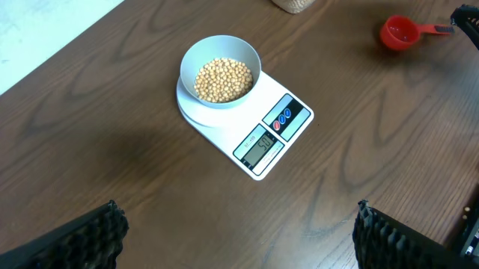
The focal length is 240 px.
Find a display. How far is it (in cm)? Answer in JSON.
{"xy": [253, 156], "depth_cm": 38.6}
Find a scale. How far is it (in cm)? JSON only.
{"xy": [253, 130], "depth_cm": 39.7}
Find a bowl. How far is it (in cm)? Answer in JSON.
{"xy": [218, 45], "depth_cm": 39.5}
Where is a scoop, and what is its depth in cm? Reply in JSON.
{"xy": [401, 32], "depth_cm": 46.2}
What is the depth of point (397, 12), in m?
0.500
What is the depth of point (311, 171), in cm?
39.5
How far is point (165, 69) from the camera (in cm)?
46.4
